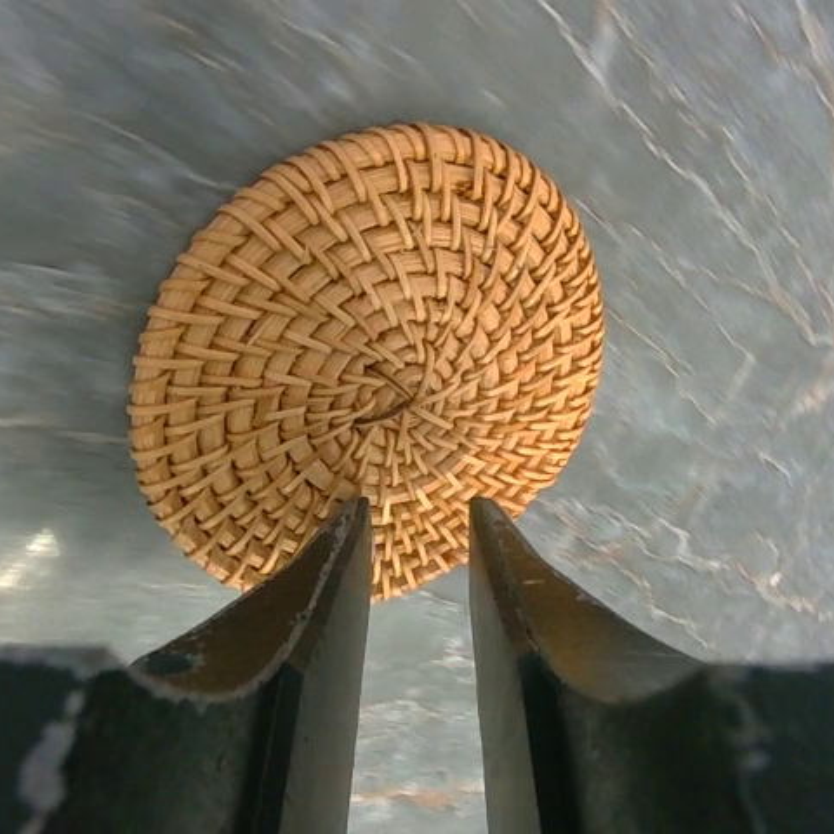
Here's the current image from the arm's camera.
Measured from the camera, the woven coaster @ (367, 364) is 13.6 cm away.
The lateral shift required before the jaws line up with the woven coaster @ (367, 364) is 0.9 cm left.
